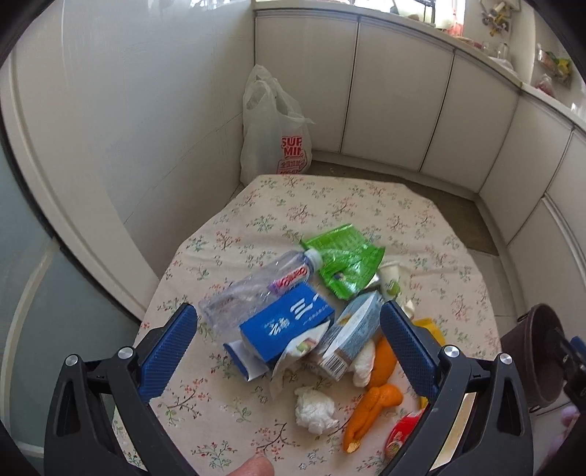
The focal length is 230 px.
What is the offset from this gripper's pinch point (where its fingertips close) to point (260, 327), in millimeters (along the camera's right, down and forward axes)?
(-33, 63, 116)

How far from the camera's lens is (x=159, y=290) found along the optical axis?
1.021 ft

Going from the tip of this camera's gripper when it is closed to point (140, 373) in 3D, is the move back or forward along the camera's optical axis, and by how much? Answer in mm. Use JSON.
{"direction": "back", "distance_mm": 73}

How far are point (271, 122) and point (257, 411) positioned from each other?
2.620ft

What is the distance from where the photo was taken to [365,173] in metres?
1.002

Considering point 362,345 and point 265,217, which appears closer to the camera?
point 362,345

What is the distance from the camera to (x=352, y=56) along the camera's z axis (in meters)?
0.615

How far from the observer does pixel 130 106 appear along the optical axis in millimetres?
281

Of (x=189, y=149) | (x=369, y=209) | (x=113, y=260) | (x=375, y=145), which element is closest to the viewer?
(x=113, y=260)

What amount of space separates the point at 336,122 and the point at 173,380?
100.1 centimetres

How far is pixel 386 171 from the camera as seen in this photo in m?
0.991

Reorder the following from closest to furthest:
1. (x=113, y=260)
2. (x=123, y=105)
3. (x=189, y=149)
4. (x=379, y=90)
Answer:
(x=113, y=260) → (x=123, y=105) → (x=189, y=149) → (x=379, y=90)

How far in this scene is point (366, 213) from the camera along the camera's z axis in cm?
44.4

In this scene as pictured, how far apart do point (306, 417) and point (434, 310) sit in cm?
25.9

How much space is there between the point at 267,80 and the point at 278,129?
20.0cm

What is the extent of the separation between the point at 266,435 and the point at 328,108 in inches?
40.03

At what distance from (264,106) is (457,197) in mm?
1074

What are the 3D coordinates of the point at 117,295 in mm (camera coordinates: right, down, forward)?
(-226, 70, 229)

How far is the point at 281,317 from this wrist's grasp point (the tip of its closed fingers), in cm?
13.7

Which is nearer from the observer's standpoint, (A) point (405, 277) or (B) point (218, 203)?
(A) point (405, 277)

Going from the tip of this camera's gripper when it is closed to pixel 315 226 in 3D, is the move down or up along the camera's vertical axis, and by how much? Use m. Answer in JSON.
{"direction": "up", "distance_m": 0.064}

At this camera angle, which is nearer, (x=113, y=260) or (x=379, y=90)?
(x=113, y=260)

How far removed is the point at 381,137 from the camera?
85.5cm

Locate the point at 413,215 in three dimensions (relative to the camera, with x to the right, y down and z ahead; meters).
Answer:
(0.279, -0.060, 0.450)

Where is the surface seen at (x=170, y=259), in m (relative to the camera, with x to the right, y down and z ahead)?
(-0.310, 0.044, 0.538)

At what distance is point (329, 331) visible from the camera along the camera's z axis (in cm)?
25.2

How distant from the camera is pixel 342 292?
305 mm
